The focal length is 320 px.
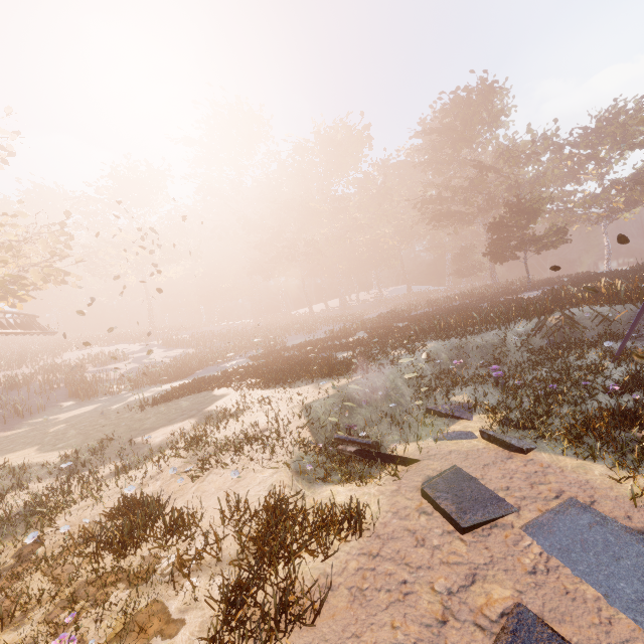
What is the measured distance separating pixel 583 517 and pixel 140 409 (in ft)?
57.6

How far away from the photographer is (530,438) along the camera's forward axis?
7.21 metres

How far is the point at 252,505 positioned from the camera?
659cm

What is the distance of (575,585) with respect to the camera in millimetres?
3838

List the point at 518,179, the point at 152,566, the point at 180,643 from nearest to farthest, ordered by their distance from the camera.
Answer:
1. the point at 180,643
2. the point at 152,566
3. the point at 518,179

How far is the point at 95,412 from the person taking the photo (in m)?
18.8

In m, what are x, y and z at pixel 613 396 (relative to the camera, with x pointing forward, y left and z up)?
(7.96, -7.20, -1.85)

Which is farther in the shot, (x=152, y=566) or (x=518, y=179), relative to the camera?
(x=518, y=179)

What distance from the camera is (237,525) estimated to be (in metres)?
5.91

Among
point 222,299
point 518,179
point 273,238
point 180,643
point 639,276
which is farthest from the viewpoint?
point 222,299

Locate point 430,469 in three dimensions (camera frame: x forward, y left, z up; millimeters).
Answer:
(6941, -2332, -3178)

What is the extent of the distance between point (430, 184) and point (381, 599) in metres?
53.5

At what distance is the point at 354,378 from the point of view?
1220cm

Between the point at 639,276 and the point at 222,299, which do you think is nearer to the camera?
the point at 639,276

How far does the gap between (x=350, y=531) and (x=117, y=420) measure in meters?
14.4

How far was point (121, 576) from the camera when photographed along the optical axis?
5.36 m

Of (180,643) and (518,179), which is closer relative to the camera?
(180,643)

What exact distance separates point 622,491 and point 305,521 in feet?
16.9

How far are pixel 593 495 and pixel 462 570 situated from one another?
8.59 ft

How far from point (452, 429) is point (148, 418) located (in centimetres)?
1305

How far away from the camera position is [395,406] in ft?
35.4

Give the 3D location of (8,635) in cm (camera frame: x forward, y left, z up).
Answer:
(465, 452, -452)

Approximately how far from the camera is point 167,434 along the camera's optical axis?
41.0 feet
